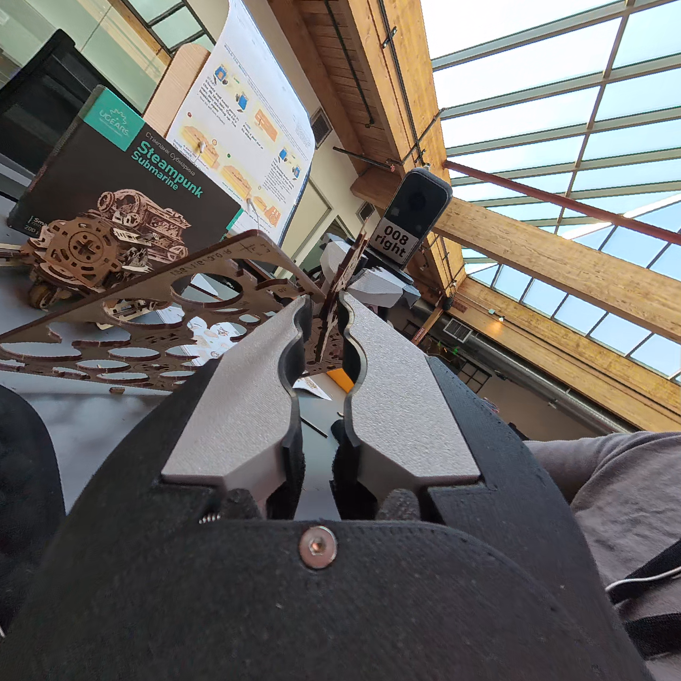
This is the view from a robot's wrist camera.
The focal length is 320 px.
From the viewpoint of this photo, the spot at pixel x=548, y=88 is 13.2 ft away.
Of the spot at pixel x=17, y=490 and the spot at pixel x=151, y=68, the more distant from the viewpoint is the spot at pixel x=151, y=68.
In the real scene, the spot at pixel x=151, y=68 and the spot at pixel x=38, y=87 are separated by 12.2 ft, point to point.
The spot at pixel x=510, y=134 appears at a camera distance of 15.8 ft.
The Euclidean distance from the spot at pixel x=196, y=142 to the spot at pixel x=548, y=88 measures 17.7 ft.
